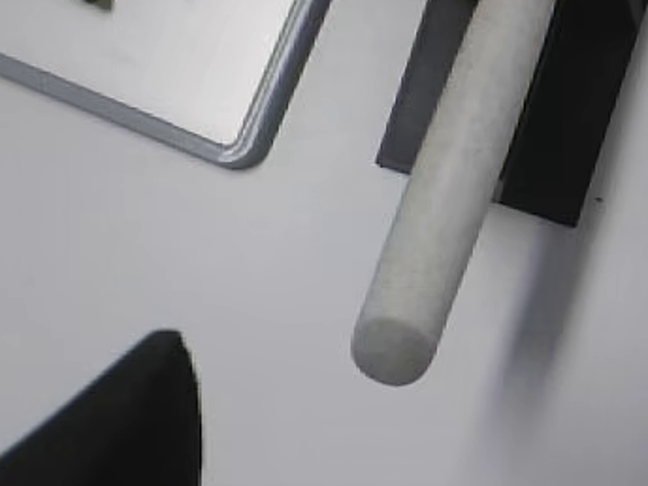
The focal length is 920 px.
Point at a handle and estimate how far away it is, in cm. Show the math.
Position in the image: (462, 159)
Opposite edges: (443, 93), (517, 121)
Span in the image = sqrt((517 - 443)**2 + (121 - 93)**2) = 79 px
Physical span ~ 1.8 cm
Depth = focal length * physical span / span in the image = 920 * 1.8 / 79 = 21.0 cm
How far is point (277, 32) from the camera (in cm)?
34.3
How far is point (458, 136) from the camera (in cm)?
19.9
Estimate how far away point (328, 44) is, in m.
0.350
